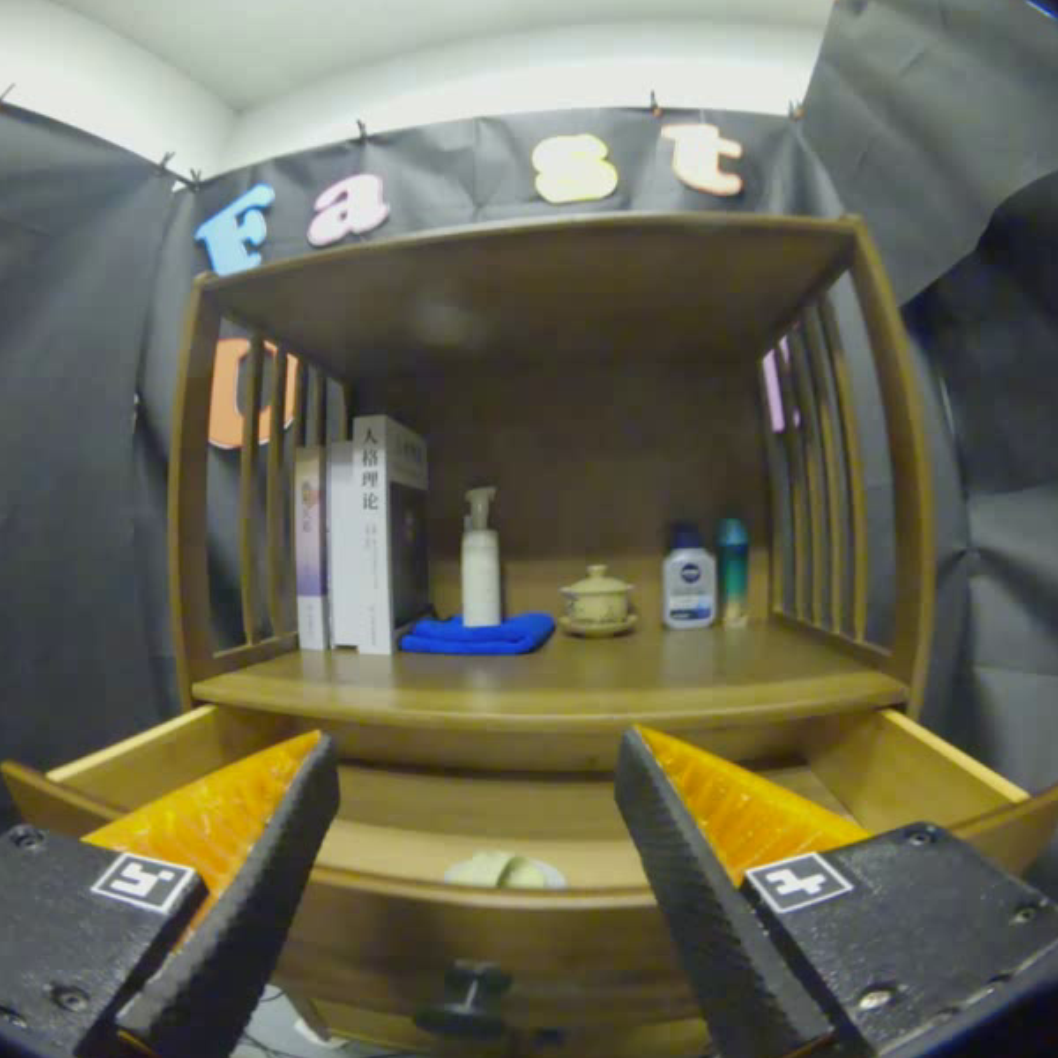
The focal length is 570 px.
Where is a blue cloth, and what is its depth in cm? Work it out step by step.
Location: (438, 633)
Opposite edges: (402, 640), (550, 631)
Apparent size = sqrt((550 - 402)^2 + (640 - 631)^2) = 148 px
True size: about 15.0 cm
Distance from the camera = focal length * true size / apparent size = 570 * 15.0 / 148 = 57.8 cm
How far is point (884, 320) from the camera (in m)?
0.297
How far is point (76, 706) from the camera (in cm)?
82.1
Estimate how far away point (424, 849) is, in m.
0.310
